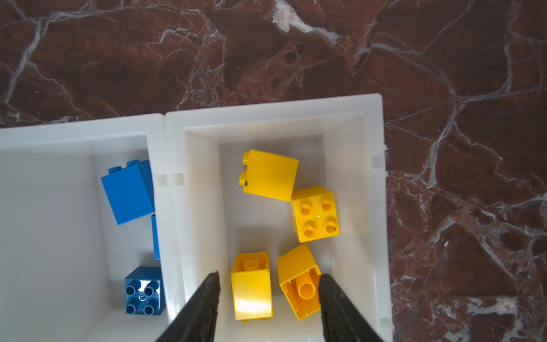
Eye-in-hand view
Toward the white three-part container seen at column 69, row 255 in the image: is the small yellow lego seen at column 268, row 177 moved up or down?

Down.

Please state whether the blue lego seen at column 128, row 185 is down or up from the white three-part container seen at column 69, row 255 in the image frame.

Up.

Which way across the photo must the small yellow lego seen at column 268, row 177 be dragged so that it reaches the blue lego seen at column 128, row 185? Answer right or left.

Left.

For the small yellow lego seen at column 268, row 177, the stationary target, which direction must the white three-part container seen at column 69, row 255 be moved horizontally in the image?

Right.

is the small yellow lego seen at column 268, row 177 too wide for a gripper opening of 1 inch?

Yes.

